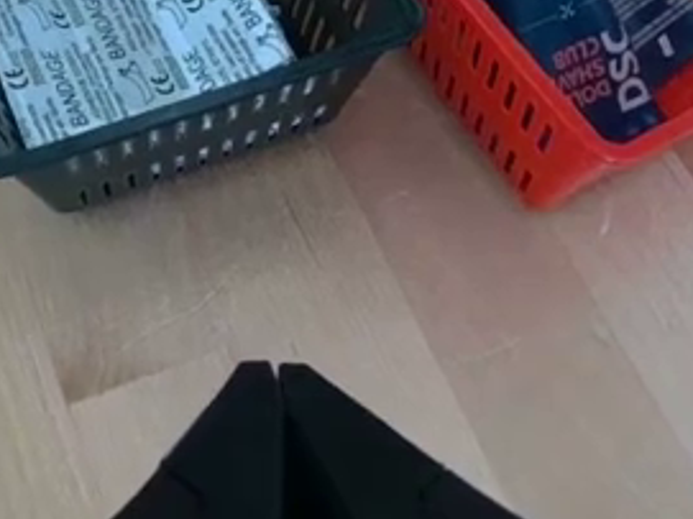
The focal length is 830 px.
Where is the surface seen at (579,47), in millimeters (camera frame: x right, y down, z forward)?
(60, -56, 233)

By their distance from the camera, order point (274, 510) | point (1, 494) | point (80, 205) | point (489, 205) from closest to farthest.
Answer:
1. point (274, 510)
2. point (1, 494)
3. point (80, 205)
4. point (489, 205)

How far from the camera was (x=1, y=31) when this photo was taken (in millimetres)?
232

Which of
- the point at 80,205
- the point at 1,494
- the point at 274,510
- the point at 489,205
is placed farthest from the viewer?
the point at 489,205

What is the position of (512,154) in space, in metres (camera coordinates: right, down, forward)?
(0.043, -0.028, 0.234)

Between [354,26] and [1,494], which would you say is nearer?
[1,494]

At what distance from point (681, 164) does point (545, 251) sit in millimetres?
51

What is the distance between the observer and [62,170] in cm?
18.9

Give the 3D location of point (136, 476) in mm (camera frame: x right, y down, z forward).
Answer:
(-52, 54, 201)

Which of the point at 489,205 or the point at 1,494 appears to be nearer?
the point at 1,494

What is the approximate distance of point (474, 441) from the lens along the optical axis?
21.7cm

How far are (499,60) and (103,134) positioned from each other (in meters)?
0.096

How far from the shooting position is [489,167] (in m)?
0.251

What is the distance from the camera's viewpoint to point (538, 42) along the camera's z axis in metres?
0.230

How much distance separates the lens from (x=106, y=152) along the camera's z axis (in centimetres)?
19.0

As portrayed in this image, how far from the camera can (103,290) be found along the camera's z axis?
0.220 m

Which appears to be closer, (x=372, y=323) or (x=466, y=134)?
(x=372, y=323)

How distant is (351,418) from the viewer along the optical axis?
0.089m

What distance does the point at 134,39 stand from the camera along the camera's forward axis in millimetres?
247

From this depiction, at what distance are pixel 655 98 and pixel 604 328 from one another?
0.243 ft

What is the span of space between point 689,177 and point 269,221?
0.121 metres

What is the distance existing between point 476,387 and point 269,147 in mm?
89
